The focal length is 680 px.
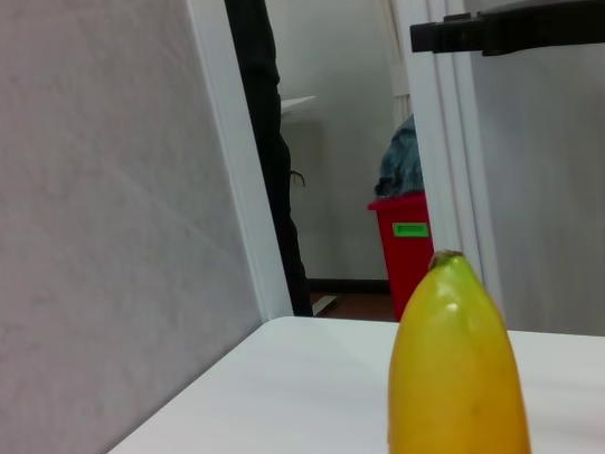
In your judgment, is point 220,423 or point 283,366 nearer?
point 220,423

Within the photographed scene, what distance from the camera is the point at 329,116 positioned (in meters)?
2.334

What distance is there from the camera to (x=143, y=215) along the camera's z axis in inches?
26.97

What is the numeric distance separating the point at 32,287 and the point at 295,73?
1889mm

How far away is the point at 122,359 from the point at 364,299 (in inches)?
73.90

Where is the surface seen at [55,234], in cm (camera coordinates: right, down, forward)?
(-21.5, 0.6, 59.5)

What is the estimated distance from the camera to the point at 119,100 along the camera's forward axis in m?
0.663

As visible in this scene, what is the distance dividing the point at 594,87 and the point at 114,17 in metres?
1.275

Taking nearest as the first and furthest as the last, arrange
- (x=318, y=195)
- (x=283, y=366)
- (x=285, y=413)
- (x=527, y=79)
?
1. (x=285, y=413)
2. (x=283, y=366)
3. (x=527, y=79)
4. (x=318, y=195)

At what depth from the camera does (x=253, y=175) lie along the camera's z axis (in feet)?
2.723

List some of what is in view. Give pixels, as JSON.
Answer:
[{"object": "banana", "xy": [457, 388]}]

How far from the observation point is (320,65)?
7.488 feet

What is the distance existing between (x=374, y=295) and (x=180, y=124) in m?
1.826

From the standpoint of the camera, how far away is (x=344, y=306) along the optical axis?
2.443 m

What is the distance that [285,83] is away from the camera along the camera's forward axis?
239.9 cm

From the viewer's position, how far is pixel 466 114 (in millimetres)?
1355

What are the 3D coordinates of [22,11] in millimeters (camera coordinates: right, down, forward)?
(-236, -182, 577)

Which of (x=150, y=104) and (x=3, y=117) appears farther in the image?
(x=150, y=104)
